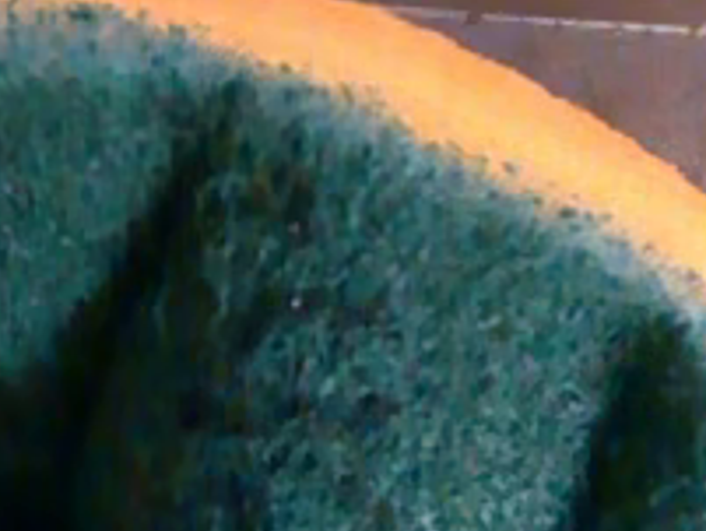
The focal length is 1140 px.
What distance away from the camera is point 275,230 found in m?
0.065

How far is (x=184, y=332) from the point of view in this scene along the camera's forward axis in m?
0.067

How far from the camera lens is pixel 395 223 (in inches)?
2.57

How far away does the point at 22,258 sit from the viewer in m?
0.067

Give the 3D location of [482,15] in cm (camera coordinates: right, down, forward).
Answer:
(2.4, -4.7, 22.9)

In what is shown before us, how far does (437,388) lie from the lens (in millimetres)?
68

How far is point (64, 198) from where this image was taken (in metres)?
0.066

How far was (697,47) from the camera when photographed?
24.6 cm

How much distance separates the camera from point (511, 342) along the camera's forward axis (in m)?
0.068

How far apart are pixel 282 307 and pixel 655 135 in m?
0.193

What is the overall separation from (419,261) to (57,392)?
2.5cm

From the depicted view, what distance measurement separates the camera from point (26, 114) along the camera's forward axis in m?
0.063

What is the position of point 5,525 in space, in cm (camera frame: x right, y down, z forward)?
(-2.4, 1.8, 7.5)

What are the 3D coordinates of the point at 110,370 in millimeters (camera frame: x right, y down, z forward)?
(-16, 7, 71)

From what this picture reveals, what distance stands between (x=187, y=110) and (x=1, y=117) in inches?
0.41
